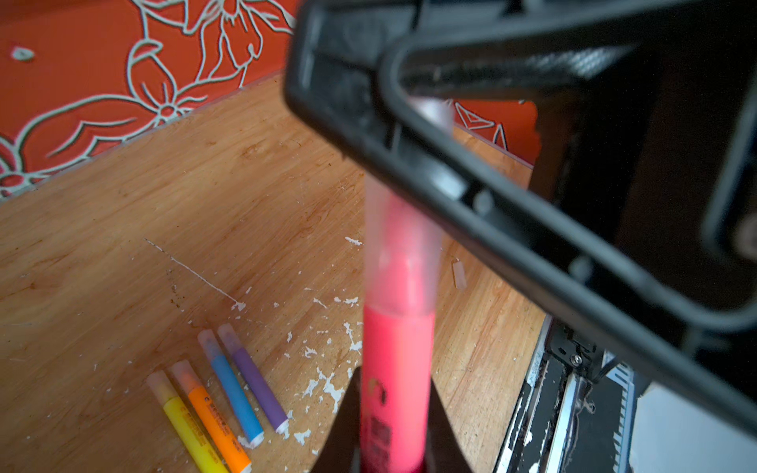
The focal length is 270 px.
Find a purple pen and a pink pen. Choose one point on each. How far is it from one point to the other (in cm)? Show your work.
Purple pen: at (250, 373), depth ≈ 30.0 cm
Pink pen: at (403, 422), depth ≈ 5.4 cm
Offset in the image plane ≈ 19.5 cm
Depth offset = 30.0 − 5.4 = 24.6 cm
Distance = √(offset in the image plane² + depth offset²) = √(19.5² + 24.6²) = 31.4 cm
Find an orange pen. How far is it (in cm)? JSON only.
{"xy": [190, 386], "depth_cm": 28.7}
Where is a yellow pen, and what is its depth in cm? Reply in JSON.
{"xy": [192, 437], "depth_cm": 26.4}
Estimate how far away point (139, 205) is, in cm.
40.3
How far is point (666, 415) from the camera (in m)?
0.343
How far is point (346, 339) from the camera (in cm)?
34.3
